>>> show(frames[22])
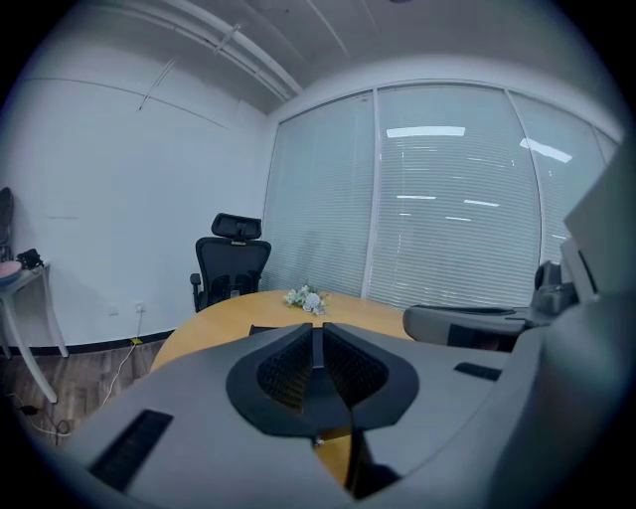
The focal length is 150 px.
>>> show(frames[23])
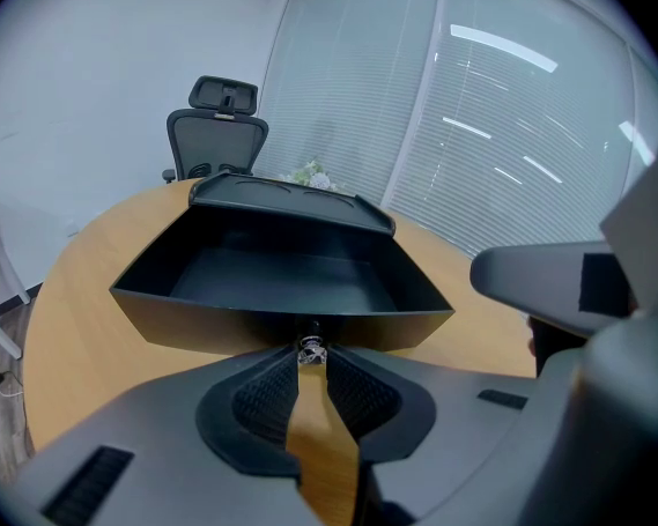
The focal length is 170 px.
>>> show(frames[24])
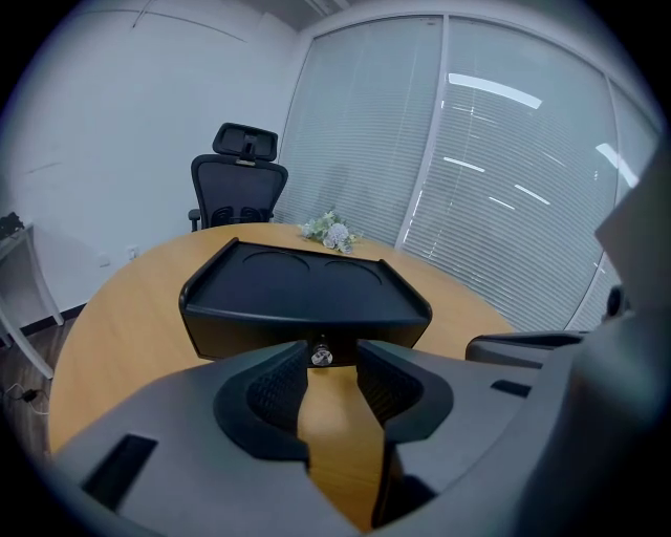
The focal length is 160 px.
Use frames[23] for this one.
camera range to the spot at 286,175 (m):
1.09
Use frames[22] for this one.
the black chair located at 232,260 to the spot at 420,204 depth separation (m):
0.20
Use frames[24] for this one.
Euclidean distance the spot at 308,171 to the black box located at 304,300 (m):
1.12
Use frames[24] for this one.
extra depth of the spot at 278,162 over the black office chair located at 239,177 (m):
0.45
